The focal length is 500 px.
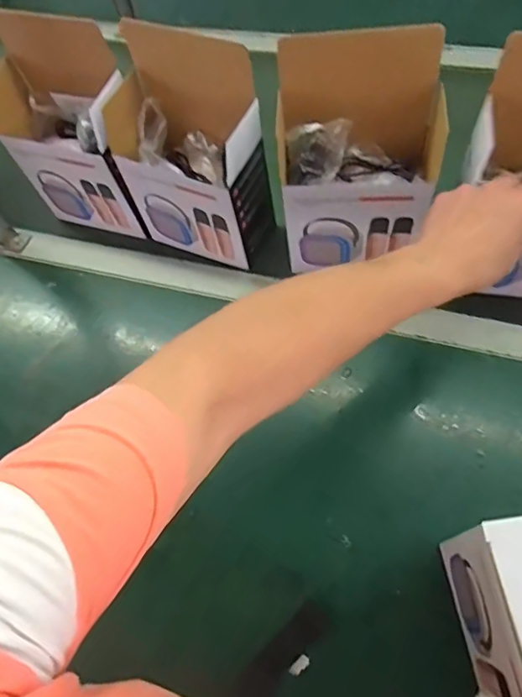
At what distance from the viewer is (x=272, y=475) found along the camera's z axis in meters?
0.465

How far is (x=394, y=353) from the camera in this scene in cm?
52.3

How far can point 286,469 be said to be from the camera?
0.469 meters

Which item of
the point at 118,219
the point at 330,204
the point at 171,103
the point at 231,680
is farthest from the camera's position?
the point at 118,219

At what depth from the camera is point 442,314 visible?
530 mm

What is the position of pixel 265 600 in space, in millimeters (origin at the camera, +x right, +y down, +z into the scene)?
(4, 218, 429)

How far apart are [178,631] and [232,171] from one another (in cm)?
40.9

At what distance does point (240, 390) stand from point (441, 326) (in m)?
0.315

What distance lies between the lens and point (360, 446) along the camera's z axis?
0.483 meters

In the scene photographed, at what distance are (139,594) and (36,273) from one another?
42.7cm

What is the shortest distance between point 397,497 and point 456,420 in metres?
0.099

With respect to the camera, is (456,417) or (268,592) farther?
(456,417)

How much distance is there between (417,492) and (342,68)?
0.394 m

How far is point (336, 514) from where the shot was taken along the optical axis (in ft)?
1.501

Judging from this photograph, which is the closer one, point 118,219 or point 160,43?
point 160,43

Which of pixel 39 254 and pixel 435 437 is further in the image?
pixel 39 254

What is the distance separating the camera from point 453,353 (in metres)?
0.522

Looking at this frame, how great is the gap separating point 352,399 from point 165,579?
9.44 inches

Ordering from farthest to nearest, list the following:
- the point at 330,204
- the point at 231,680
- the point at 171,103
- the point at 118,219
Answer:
the point at 118,219 → the point at 171,103 → the point at 330,204 → the point at 231,680

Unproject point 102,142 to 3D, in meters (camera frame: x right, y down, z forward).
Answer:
(-0.166, -0.216, 0.519)

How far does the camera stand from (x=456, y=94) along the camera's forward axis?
65.2 centimetres

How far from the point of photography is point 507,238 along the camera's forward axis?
0.382 m

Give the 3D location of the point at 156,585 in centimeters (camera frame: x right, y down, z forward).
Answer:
(-8.7, 19.7, 41.1)
